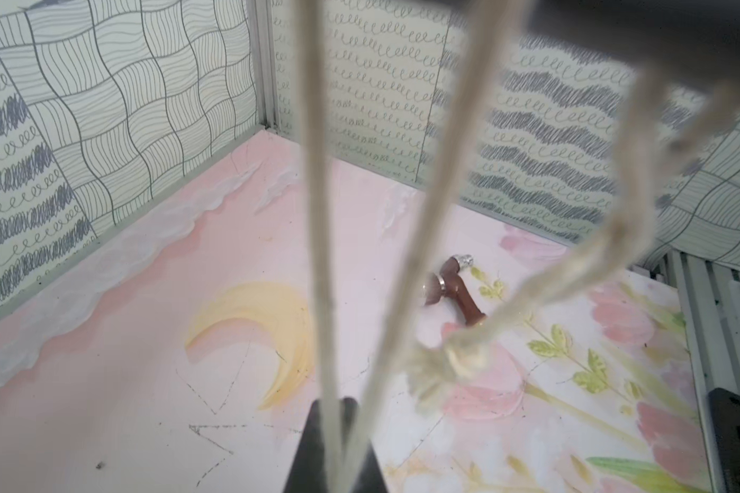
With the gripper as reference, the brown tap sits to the right.
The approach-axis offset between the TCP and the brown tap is 0.294 m.
